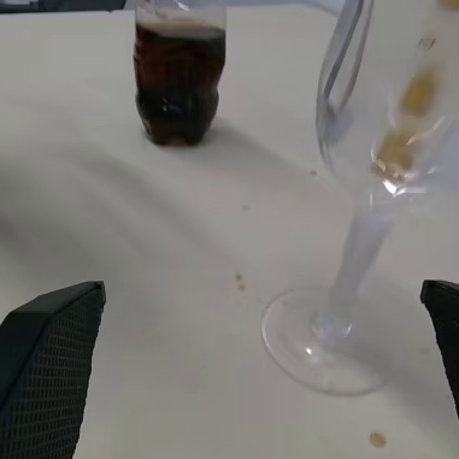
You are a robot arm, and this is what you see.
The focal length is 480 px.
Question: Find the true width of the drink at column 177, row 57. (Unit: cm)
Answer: Somewhere near 5.9 cm.

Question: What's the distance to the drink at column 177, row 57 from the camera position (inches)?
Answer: Approximately 13.0 in.

